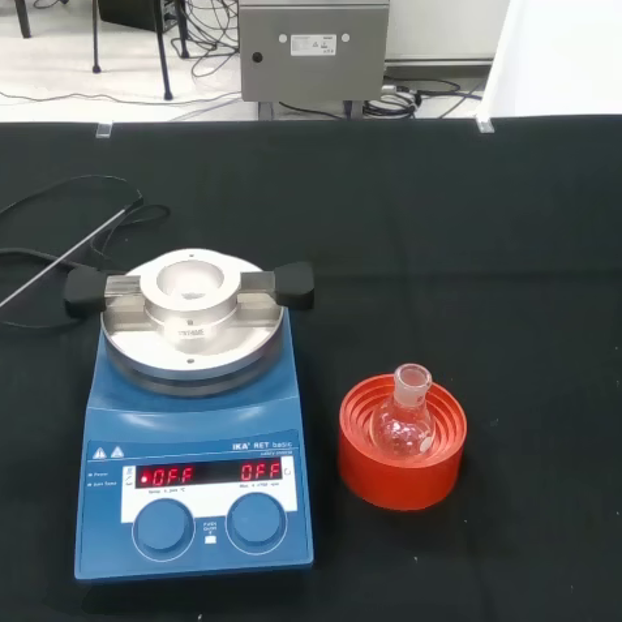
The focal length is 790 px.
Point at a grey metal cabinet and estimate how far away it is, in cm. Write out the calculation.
Location: (314, 44)
Opposite edges: (241, 49), (385, 49)
Size in the image = 385 − 241 = 144 px
Real size ≈ 42.3 cm
Depth = focal length × real size ÷ size in the image = 790 × 42.3 ÷ 144 = 232.1 cm
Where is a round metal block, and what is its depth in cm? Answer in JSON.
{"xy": [189, 314], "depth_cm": 58.6}
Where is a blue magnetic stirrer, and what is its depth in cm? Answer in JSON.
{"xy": [194, 460], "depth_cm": 56.2}
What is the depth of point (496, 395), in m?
0.681
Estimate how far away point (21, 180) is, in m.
0.936
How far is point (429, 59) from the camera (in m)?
2.797
